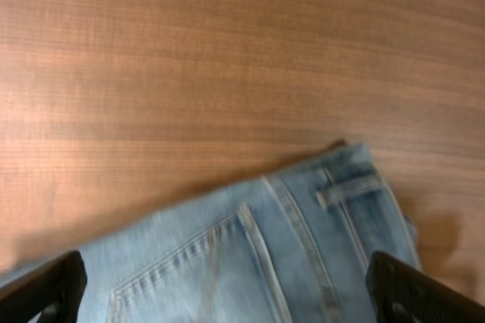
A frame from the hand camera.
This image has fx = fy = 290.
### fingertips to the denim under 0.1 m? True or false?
False

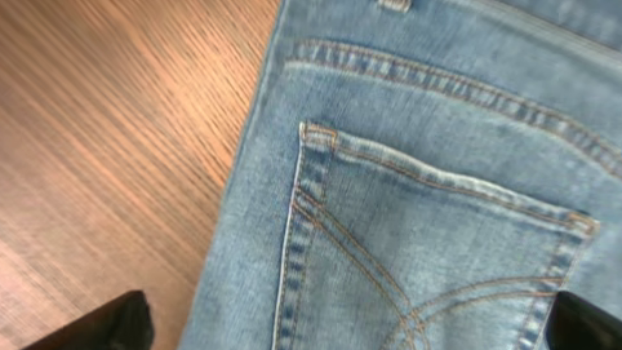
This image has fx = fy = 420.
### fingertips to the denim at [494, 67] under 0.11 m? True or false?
False

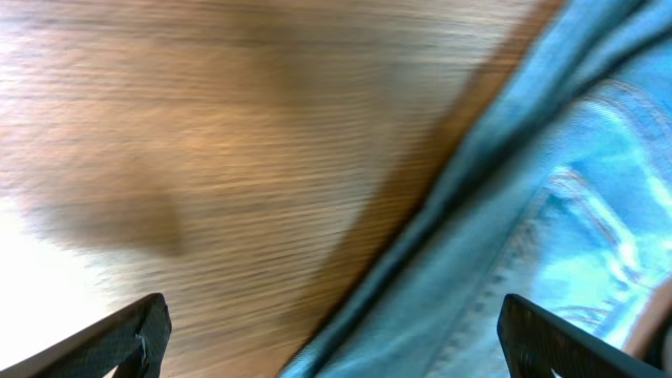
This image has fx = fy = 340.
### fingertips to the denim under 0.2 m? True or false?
True

